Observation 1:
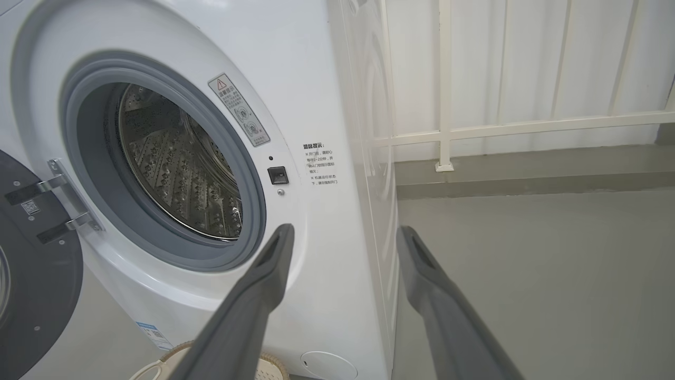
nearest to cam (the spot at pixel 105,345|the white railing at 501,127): The spot at pixel 105,345
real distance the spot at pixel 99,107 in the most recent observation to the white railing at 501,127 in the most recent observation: 109.8 cm
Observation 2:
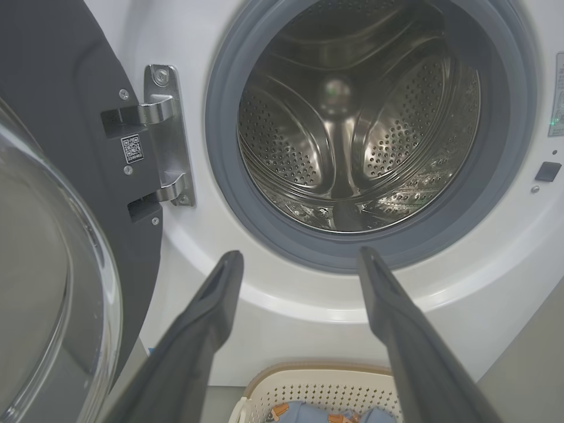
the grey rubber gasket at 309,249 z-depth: 36.7 cm
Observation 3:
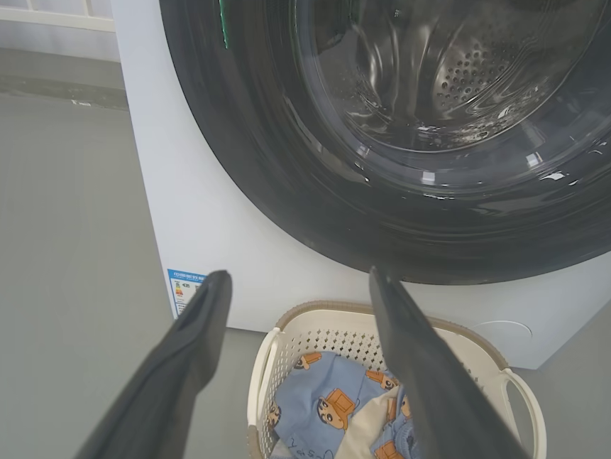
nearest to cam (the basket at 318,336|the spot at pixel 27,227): The basket at 318,336
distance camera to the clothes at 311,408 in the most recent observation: 43.5 cm
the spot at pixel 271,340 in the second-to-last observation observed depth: 43.7 cm
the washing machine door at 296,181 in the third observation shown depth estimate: 34.2 cm
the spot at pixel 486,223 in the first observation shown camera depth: 86.5 cm
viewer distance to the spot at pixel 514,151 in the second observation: 27.1 cm
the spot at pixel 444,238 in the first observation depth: 83.9 cm
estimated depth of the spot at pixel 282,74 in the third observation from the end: 22.9 cm
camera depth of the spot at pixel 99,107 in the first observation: 36.4 cm
